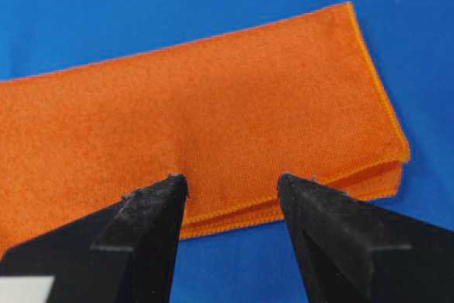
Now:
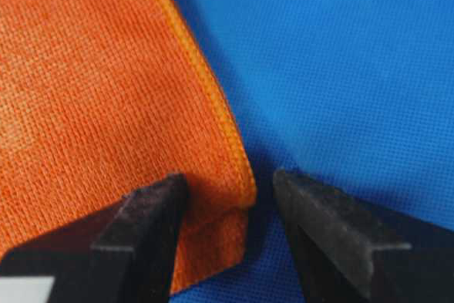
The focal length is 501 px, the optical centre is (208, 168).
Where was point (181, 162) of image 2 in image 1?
[374, 152]
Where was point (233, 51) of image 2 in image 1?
[400, 116]
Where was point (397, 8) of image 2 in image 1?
out of view
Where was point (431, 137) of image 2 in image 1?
out of view
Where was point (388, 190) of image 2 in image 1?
out of view
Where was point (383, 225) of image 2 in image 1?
on the gripper
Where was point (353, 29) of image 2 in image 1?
out of view
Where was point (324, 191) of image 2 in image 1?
on the gripper
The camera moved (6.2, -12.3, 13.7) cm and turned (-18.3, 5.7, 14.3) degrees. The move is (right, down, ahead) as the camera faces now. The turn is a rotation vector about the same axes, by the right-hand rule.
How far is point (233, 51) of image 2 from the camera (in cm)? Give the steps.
Same point in image 1: (400, 116)
Lens distortion: small
Corrected for the turn = (400, 116) rotated by (18.3, -5.7, -14.3) degrees = (321, -96)
Parallax in y = -96 - 51 = -147 px
Pixels from centre = -96 - 168 = -264 px
Depth = (focal length × move down - pixels from centre × move ahead) / parallax = (501 × (-12.3) - (-264) × 13.7) / (-147) = (-6162.3 - (-3616.8)) / (-147) = -2545.5 / (-147) = 17.3 cm
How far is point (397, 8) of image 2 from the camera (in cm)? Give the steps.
Same point in image 1: out of view, so can't triangulate
Estimated depth ≈ 17.1 cm
